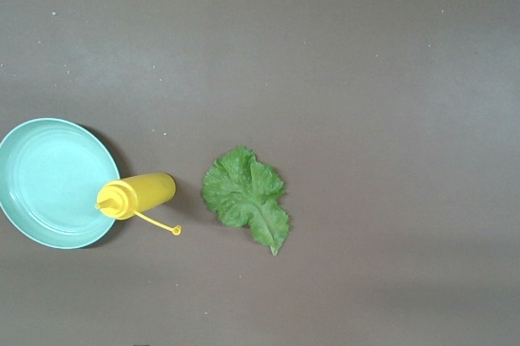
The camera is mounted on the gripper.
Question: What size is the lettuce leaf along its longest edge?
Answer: Around 0.154 metres long.

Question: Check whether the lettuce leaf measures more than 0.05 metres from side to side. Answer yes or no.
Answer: yes

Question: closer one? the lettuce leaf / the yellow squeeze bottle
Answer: Going with the yellow squeeze bottle.

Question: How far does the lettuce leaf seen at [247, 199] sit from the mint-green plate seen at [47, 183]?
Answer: My estimate is 0.319 metres.

